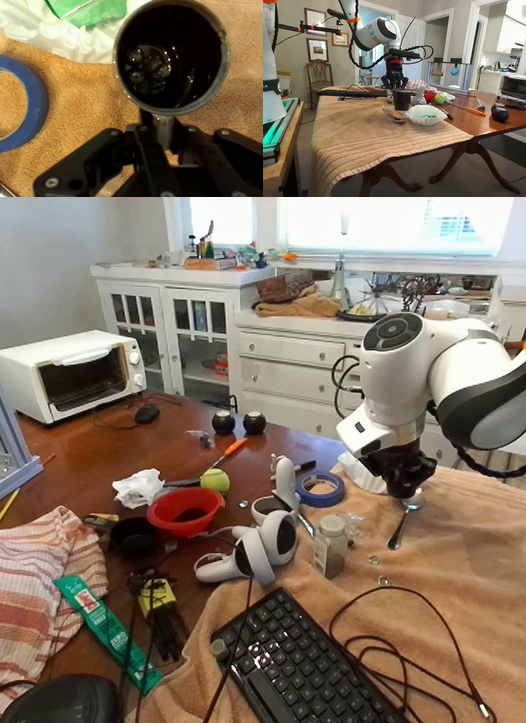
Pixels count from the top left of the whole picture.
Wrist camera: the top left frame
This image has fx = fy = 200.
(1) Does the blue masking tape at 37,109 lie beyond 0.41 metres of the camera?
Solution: No
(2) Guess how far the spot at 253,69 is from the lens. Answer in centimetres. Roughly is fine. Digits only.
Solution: 28
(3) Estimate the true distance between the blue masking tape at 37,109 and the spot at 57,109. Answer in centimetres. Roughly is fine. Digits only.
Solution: 3
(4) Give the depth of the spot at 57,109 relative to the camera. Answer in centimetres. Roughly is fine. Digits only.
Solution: 23
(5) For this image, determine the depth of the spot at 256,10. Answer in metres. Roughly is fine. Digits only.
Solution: 0.29
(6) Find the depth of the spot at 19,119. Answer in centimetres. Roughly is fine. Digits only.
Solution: 23
